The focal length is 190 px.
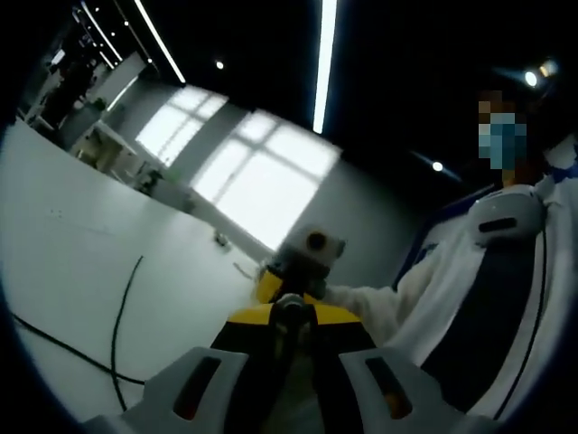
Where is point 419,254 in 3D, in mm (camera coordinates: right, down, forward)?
(1722, 489, 2144)

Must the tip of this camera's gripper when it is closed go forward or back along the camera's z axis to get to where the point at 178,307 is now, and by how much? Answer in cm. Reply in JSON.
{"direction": "forward", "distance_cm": 30.0}

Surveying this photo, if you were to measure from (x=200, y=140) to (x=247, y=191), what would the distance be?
1359 mm

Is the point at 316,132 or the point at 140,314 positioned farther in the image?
the point at 316,132

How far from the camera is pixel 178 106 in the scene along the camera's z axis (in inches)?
120.26

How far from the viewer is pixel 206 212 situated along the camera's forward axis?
2630 millimetres

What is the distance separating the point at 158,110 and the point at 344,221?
14.965 feet

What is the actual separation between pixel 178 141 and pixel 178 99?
1306mm

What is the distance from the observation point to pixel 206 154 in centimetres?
278.1

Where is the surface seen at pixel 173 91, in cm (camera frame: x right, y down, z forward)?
(-281.3, -300.7, 316.0)

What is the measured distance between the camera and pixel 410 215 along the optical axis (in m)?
2.502

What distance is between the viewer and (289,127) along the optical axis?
2837mm

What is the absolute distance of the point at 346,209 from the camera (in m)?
2.562

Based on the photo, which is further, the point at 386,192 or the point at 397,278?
the point at 386,192

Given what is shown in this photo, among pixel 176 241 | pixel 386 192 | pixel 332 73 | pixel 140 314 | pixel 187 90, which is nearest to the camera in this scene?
pixel 140 314

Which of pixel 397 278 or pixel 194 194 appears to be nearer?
pixel 397 278

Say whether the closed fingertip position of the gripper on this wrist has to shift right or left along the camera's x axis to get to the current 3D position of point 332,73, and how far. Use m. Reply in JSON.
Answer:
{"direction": "right", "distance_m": 0.495}

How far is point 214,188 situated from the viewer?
106.22 inches

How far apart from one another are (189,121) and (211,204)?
1.856 metres

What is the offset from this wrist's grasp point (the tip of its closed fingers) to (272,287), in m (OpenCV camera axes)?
(-0.022, 0.005, 0.052)

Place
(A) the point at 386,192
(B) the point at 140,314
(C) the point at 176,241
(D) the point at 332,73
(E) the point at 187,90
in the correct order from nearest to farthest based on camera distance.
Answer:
(B) the point at 140,314 < (C) the point at 176,241 < (D) the point at 332,73 < (A) the point at 386,192 < (E) the point at 187,90

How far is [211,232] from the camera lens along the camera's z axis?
177.0cm

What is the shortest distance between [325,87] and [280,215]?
1.713 metres

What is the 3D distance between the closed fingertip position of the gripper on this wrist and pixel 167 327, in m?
0.396

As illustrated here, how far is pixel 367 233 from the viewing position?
248.5 centimetres

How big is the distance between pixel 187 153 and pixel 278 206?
1881 millimetres

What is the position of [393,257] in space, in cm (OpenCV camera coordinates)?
(143.1, 55.0, 240.2)
